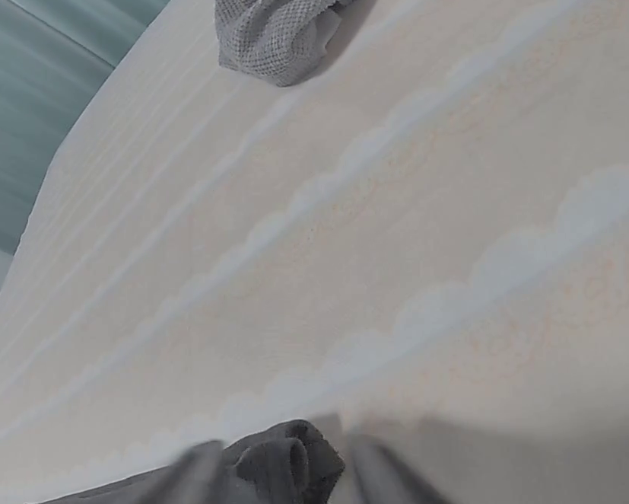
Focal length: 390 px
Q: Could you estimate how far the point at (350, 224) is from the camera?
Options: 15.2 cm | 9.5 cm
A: 15.2 cm
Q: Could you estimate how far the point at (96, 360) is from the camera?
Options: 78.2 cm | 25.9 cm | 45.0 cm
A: 25.9 cm
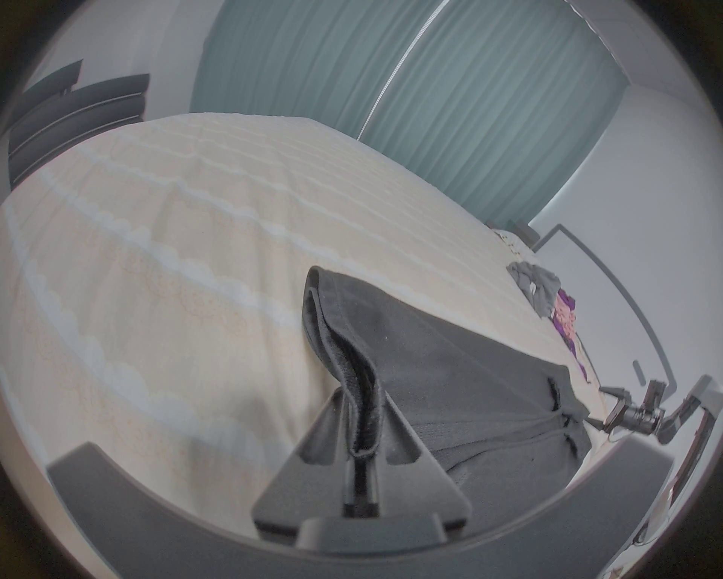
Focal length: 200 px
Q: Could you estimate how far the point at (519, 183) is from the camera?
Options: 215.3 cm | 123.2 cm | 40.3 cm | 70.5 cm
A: 123.2 cm
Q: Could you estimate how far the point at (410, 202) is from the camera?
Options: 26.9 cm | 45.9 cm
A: 45.9 cm
